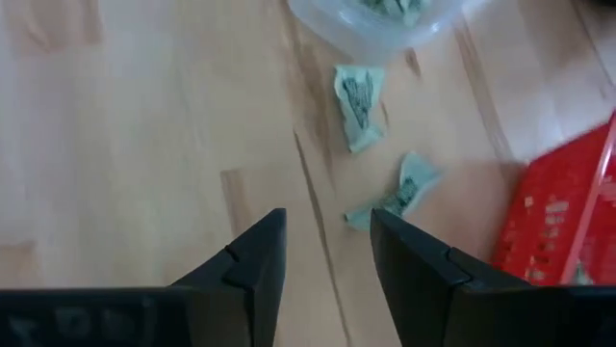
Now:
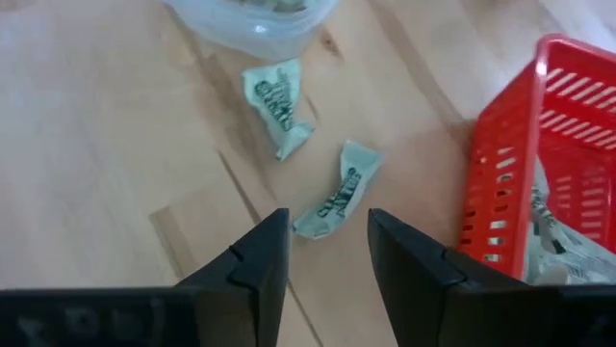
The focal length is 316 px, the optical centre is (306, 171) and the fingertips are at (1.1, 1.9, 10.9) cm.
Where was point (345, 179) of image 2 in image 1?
[402, 187]
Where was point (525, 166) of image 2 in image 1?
[577, 220]
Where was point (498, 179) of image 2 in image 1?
[540, 221]
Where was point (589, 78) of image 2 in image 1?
out of view
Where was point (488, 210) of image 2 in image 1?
[526, 249]
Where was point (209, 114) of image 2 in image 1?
[294, 97]
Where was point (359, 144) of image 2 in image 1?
[421, 158]
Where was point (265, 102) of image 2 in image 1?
[349, 98]
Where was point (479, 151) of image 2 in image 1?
[525, 194]
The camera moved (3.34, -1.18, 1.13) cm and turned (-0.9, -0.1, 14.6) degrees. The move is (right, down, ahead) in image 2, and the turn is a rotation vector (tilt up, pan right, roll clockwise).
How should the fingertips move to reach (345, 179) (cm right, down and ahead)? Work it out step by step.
In image 1: (402, 187)
Lens distortion: small
With the camera's turn undone = (402, 187) rotated by (0.9, 0.1, -14.6) degrees = (403, 157)
Parallax in x = 403 - 345 = 58 px
Pixels from centre = 403 - 306 = 97 px
Depth = (focal length * move right - pixels from centre * move ahead) / parallax = (316 * 3.34 - 97 * 1.13) / 58 = (1055.44 - 109.61) / 58 = 945.83 / 58 = 16.3 cm
Right of the camera = (x - centre x) * depth / focal length = (345 - 306) * 16.3 / 316 = 2.0 cm
Down from the camera = (y - centre y) * depth / focal length = (179 - 171) * 16.3 / 316 = 0.4 cm
From the fingertips = (right, down, depth) - fingertips = (2.0, 0.4, 16.3) - (1.1, 1.9, 10.9) = (0.9, -1.5, 5.4) cm
Is that point where the fingertips would close? no
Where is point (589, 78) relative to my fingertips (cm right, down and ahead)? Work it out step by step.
In image 1: out of view, so can't triangulate
Depth ~ 14.3 cm
Right of the camera ~ 13.0 cm
Down from the camera ~ -4.3 cm
From the fingertips = (right, down, depth) - fingertips = (13.0, -4.3, 14.3) - (1.1, 1.9, 10.9) = (11.9, -6.2, 3.4) cm
Is that point where the fingertips would close? no
